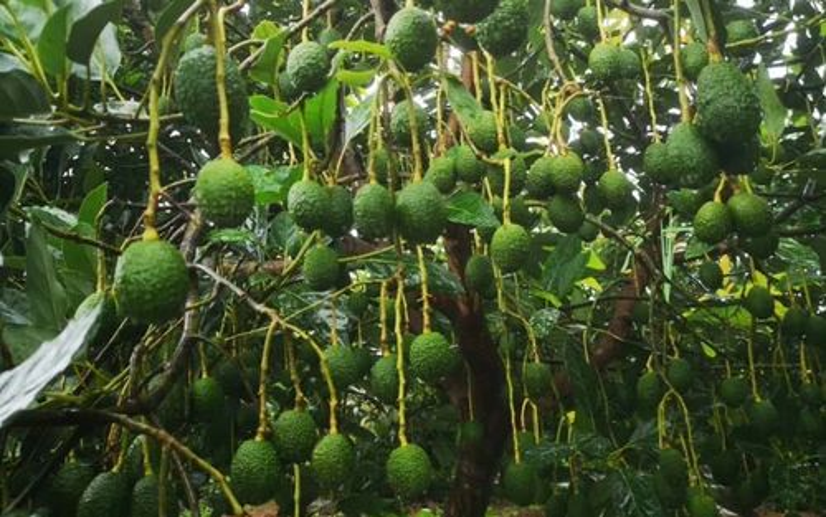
Q: How long is the avocado @ (207, 93) please? Give it in m.
A: 0.091m
Q: check: width of the avocado @ (207, 93) < 0.045m?
A: Nope
Q: The avocado @ (207, 93) and the small unripe avocado @ (151, 281): distance? Give it in m.
A: 0.189m
Q: Quick check: width of the small unripe avocado @ (151, 281)? Give it in m.
A: 0.063m
